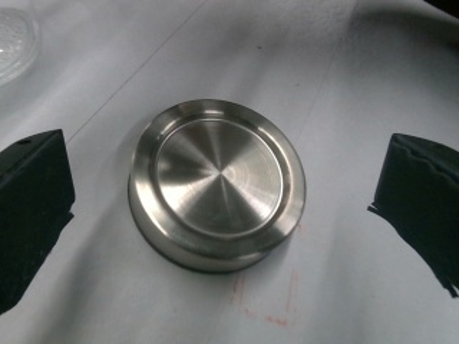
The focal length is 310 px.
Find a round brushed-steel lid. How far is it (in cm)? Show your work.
Location: (218, 184)
Opposite edges: (129, 186), (304, 186)
Apparent span = 304 - 129 = 175 px
Real span ~ 7.1 cm
Distance = focal length * real span / apparent span = 310 * 7.1 / 175 = 12.6 cm
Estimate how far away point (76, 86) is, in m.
0.153
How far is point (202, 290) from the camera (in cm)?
12.0
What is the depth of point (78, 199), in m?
0.126
